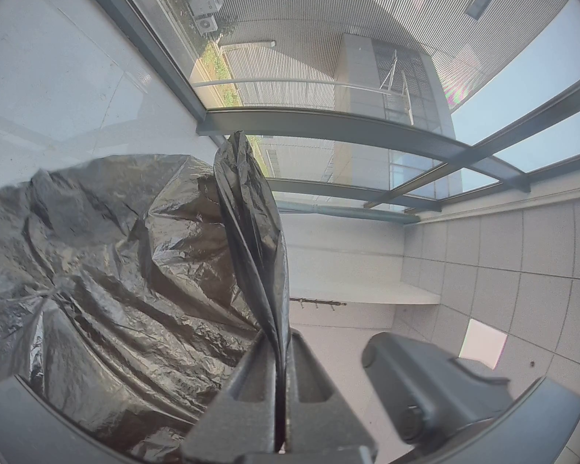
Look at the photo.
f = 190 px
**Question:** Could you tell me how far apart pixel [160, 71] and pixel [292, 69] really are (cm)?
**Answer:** 63.8

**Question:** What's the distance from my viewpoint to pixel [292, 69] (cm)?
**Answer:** 74.0

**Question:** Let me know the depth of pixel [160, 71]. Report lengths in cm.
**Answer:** 62.2

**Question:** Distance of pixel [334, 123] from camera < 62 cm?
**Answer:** No.

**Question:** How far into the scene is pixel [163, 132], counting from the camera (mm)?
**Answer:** 824

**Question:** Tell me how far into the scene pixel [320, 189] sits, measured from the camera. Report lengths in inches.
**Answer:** 89.7

